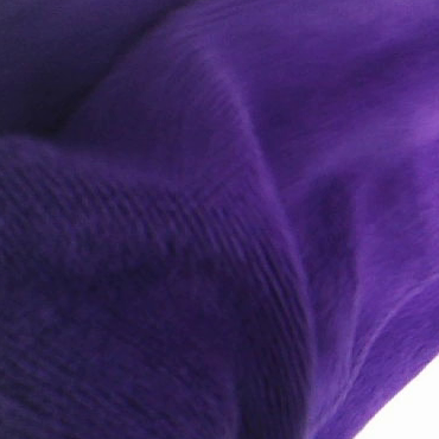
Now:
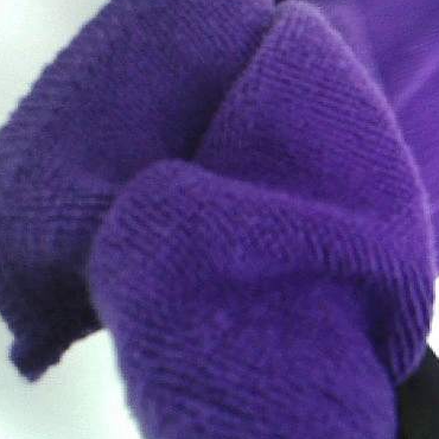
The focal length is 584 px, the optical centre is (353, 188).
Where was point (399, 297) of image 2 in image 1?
moved
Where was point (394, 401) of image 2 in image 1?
on the gripper
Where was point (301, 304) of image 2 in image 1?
moved
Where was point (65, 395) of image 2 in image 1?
out of view
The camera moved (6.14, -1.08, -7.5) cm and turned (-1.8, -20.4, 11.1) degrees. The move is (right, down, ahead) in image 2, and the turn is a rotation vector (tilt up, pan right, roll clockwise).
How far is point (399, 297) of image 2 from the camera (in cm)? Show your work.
In image 1: it moved, so can't triangulate
Estimated depth ≈ 8.8 cm
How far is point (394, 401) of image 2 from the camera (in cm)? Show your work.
In image 1: it moves with the camera, so can't triangulate
Estimated depth ≈ 8.0 cm
